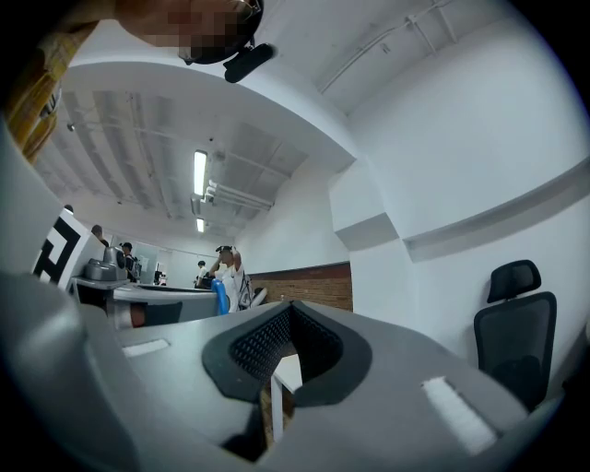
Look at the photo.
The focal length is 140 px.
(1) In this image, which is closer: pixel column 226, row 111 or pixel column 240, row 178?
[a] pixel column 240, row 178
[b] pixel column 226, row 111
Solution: [b]
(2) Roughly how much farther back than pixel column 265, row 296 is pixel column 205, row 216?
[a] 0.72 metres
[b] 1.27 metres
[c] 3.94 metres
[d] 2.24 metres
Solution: [b]
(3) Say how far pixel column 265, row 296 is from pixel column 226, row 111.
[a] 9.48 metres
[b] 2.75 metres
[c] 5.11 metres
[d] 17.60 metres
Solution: [b]
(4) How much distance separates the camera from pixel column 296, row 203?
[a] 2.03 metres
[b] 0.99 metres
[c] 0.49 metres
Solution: [a]
